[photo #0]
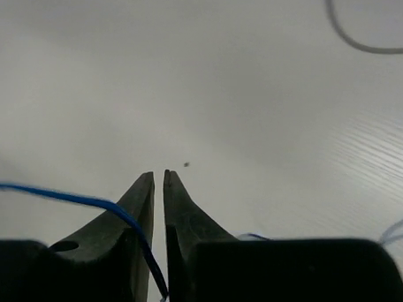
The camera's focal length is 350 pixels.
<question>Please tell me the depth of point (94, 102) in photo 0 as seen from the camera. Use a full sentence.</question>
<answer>In camera coordinates, point (94, 102) in photo 0 has a depth of 40.1cm.</answer>
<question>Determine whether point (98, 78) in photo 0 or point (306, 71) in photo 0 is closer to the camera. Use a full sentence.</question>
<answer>Point (98, 78) in photo 0 and point (306, 71) in photo 0 differ in depth, and the closer of them is point (306, 71) in photo 0.</answer>
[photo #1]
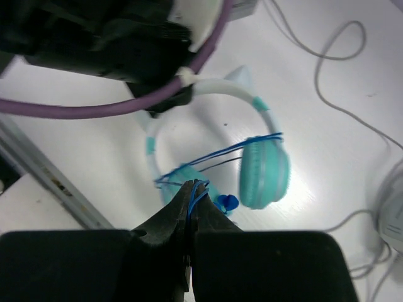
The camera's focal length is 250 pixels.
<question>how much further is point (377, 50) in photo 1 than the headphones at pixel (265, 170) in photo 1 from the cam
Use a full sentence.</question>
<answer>Measured from the camera, point (377, 50) in photo 1 sits behind the headphones at pixel (265, 170) in photo 1 by 20.4cm.</answer>
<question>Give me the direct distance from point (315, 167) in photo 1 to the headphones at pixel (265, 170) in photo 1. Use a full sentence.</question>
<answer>The straight-line distance between point (315, 167) in photo 1 and the headphones at pixel (265, 170) in photo 1 is 21.0cm.</answer>
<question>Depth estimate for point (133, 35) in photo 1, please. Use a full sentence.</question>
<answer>The distance between the lens and point (133, 35) in photo 1 is 19.0cm.</answer>
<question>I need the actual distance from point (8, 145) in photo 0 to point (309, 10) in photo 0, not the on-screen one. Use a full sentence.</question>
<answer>A string stretched from point (8, 145) in photo 0 to point (309, 10) in photo 0 would measure 38.7cm.</answer>
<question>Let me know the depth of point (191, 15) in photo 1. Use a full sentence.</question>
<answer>The distance from the camera to point (191, 15) in photo 1 comes out to 19.8cm.</answer>
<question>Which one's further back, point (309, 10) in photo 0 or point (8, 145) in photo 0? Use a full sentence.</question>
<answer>Depth comparison of point (309, 10) in photo 0 and point (8, 145) in photo 0: the farther is point (8, 145) in photo 0.</answer>
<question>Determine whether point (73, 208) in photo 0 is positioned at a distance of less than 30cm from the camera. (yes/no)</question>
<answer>No.</answer>
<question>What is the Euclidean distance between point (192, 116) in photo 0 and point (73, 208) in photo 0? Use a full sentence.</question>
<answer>The distance of point (192, 116) in photo 0 from point (73, 208) in photo 0 is about 16.7cm.</answer>
